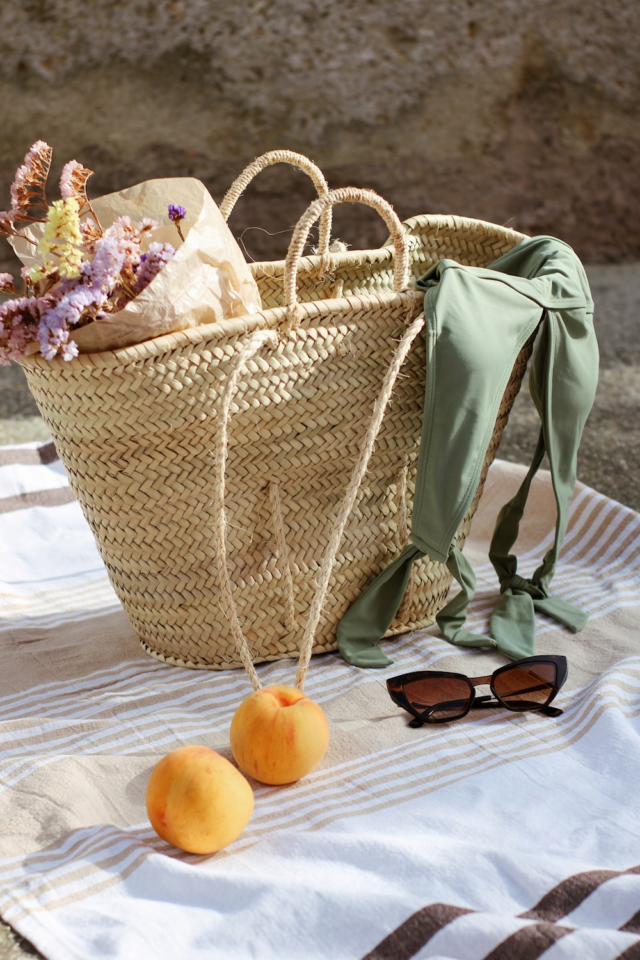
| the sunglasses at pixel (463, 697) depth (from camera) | 104.0 centimeters. |
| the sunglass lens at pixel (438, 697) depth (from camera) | 104.0 centimeters. |
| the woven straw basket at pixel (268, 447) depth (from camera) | 108.1 centimeters. |
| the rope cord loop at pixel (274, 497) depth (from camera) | 109.7 centimeters. |
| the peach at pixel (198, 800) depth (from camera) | 88.5 centimeters. |
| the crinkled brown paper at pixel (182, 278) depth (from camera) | 101.4 centimeters. |
